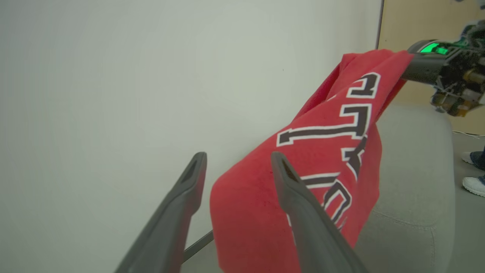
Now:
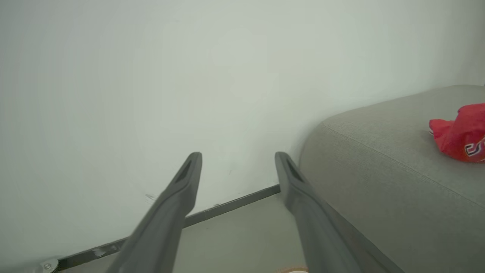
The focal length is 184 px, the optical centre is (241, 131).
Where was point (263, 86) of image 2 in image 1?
[187, 137]
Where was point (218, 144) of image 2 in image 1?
[149, 204]
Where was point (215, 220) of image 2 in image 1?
out of view
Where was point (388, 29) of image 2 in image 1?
[285, 73]
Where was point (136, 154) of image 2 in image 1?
[46, 242]
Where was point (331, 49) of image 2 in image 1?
[243, 94]
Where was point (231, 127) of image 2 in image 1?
[160, 183]
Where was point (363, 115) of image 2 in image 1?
hidden
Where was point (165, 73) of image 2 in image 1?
[73, 145]
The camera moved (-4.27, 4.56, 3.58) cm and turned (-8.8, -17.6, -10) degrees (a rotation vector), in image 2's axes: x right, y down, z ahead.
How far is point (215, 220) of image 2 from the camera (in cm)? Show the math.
Same point in image 1: out of view, so can't triangulate
Depth by eye ≈ 64.2 cm
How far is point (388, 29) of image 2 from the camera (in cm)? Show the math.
Same point in image 1: (285, 73)
Lens distortion: too large to triangulate
Depth by eye ≈ 58.6 cm
